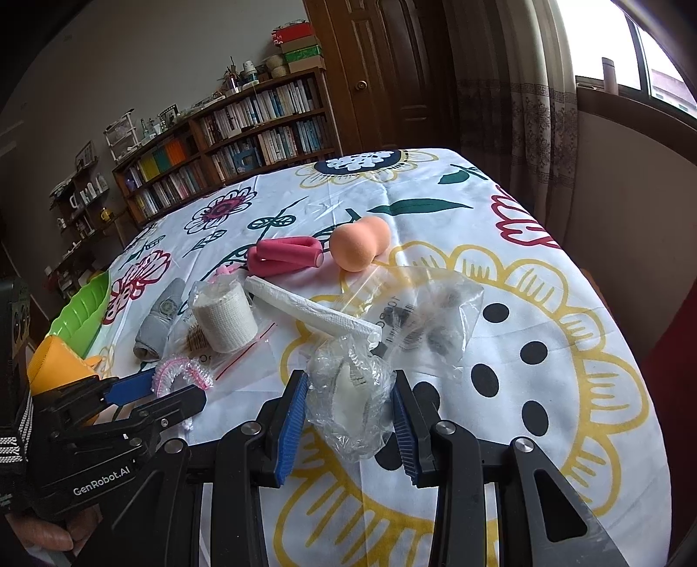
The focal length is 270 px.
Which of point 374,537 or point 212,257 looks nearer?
point 374,537

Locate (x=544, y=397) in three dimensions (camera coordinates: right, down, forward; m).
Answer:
(0.107, 0.050, 0.113)

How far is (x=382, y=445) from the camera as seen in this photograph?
10.9cm

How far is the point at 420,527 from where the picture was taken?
8.8 centimetres

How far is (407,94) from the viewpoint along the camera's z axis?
1.273 m

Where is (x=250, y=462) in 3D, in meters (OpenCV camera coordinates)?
(-0.029, 0.046, 0.065)

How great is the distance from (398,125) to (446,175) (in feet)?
4.826

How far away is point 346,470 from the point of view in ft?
0.379

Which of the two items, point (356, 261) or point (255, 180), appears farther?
point (255, 180)

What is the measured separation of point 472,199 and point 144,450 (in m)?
0.355

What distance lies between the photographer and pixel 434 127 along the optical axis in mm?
1401

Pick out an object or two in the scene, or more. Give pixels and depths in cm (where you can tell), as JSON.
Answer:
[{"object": "green tray", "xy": [81, 314]}, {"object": "orange sponge", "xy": [360, 244], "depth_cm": 19.5}, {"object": "crumpled clear bag", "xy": [349, 393]}, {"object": "white tube", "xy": [309, 312], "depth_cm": 17.5}]

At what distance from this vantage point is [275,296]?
197mm

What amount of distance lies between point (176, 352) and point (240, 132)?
1.610m

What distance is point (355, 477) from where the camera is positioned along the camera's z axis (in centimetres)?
11.2

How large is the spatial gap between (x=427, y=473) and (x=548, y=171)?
1.272 meters

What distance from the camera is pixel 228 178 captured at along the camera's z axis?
1451 mm

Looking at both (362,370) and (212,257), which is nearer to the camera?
(362,370)
